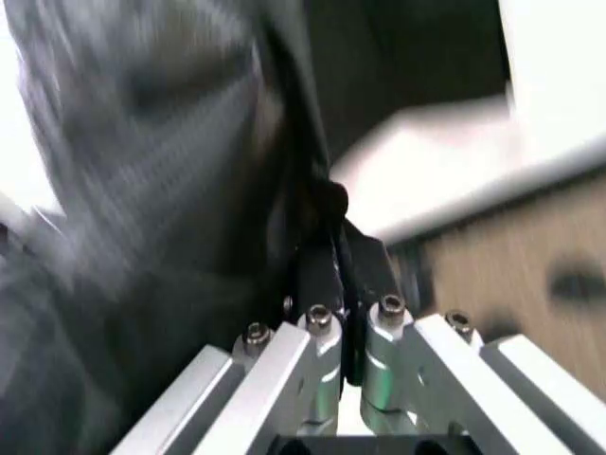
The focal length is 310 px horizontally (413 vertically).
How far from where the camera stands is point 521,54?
39.9 centimetres

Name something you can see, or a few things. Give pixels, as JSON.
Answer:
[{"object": "garbage bag", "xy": [142, 171]}]
